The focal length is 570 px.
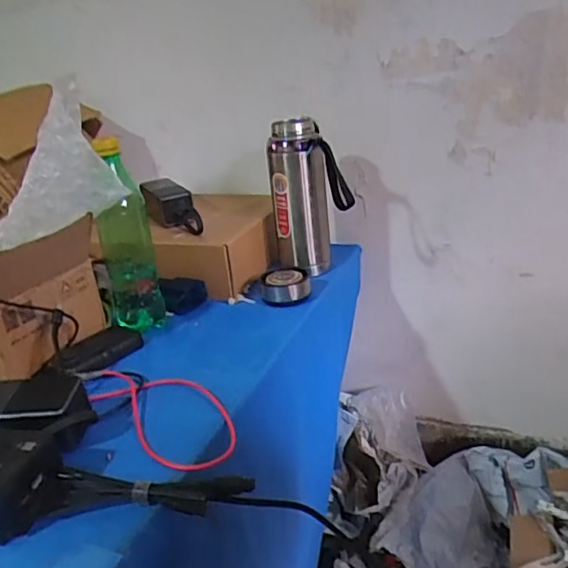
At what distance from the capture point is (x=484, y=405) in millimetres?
980

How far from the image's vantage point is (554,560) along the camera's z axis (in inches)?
31.54

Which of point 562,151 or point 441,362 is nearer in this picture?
point 562,151

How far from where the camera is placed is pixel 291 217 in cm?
79.4

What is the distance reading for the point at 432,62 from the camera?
2.625ft

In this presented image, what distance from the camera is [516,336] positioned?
35.68 inches

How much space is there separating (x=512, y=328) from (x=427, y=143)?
31.8cm

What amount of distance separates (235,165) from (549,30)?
53.0cm

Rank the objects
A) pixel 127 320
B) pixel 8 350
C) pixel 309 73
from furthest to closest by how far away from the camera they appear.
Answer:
pixel 309 73 → pixel 127 320 → pixel 8 350

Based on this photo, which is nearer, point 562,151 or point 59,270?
point 59,270

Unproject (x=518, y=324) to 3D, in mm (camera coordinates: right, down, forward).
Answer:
(365, 64, 894)

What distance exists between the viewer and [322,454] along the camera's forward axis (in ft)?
2.90

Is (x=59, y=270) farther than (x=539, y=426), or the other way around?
(x=539, y=426)

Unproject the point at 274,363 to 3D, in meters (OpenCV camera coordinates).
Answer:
(-0.011, 0.090, 0.650)

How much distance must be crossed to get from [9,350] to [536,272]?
28.06 inches

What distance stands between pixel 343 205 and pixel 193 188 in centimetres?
42.6

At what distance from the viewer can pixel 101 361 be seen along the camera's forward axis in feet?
2.11

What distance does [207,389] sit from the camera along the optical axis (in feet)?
1.91

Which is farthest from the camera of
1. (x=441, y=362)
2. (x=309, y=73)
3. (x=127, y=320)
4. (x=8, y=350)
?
(x=441, y=362)

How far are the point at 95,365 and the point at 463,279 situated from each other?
56.8 cm

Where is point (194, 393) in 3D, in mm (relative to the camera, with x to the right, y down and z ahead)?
(-90, 111, 580)

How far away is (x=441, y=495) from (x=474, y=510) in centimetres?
5.9

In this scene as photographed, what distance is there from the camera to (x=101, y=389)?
2.017 feet
